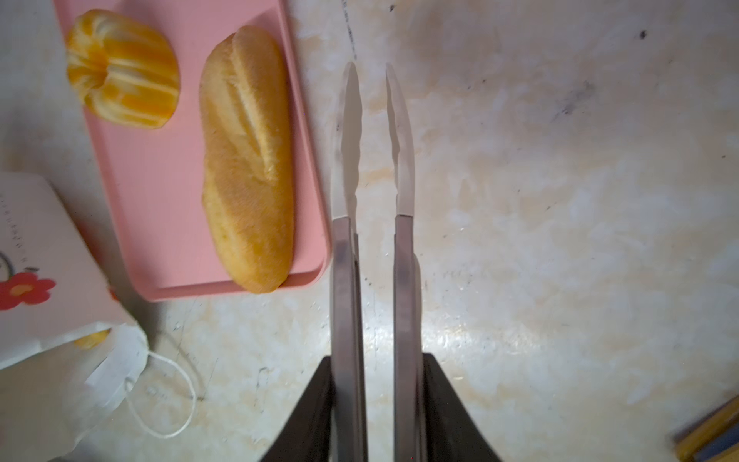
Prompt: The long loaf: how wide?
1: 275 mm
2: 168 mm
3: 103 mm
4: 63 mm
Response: 4

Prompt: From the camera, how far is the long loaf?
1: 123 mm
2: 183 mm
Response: 2

